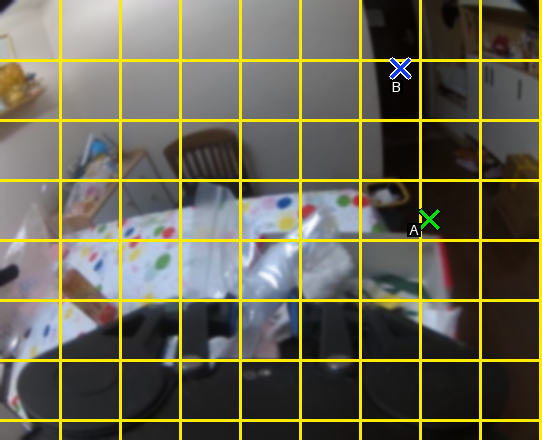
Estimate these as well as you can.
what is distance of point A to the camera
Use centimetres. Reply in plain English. Looking through the camera, point A is about 135.1 cm away.
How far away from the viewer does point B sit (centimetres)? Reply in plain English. In this image, the depth of point B is roughly 200.8 cm.
